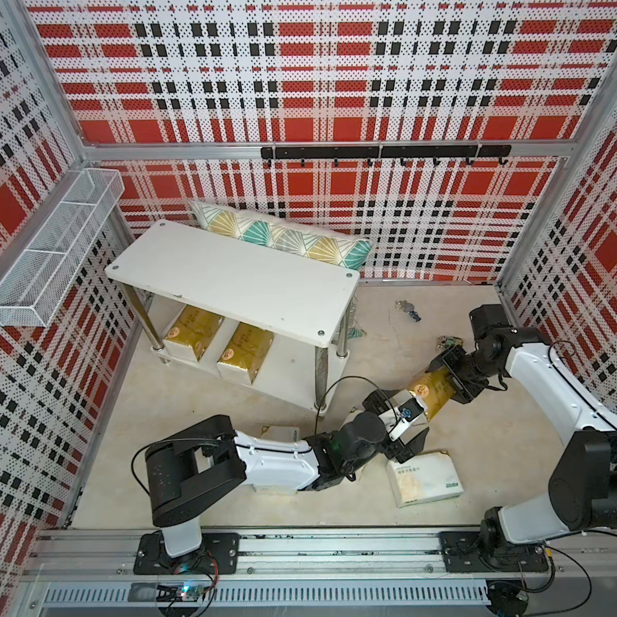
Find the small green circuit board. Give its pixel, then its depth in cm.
(165, 592), 73.3 cm
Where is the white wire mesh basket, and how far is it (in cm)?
(31, 291), 70.2 cm
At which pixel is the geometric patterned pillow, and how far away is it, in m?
(344, 251), 0.783 m
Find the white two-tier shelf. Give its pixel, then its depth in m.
(276, 322), 0.694 m
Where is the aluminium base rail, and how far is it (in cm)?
(156, 574), 72.7 cm
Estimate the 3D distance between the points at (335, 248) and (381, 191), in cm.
34.9
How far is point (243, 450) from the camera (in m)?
0.497
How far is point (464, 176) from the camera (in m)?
0.996
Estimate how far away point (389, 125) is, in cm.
89.1
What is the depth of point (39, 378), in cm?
78.4
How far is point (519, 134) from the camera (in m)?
0.909
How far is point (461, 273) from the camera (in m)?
1.259
